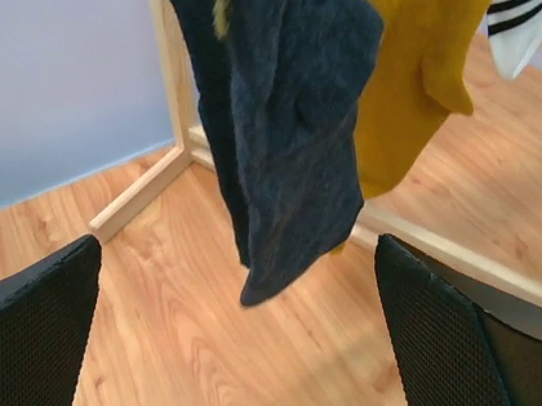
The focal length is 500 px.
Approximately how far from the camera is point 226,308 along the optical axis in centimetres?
42.1

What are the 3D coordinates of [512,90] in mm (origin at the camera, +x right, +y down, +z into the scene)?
(293, -137, 616)

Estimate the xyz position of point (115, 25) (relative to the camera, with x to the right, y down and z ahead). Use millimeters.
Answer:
(-155, -177, 482)

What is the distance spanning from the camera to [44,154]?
0.531 meters

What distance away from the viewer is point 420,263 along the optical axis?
0.126 metres

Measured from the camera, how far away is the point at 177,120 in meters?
0.485

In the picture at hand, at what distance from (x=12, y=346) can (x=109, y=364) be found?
12.63 inches

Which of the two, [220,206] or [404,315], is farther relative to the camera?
[220,206]

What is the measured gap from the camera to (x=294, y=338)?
15.96 inches

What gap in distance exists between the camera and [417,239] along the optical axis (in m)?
0.418

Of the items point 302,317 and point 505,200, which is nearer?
point 302,317

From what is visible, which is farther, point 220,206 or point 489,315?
point 220,206

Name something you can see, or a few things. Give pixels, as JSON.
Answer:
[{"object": "dark sock", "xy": [287, 74]}]

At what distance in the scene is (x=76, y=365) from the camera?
0.128m

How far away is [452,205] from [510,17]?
9.63 inches

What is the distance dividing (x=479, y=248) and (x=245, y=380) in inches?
9.57

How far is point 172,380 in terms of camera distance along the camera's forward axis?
1.247 ft

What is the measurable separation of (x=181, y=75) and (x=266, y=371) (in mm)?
267
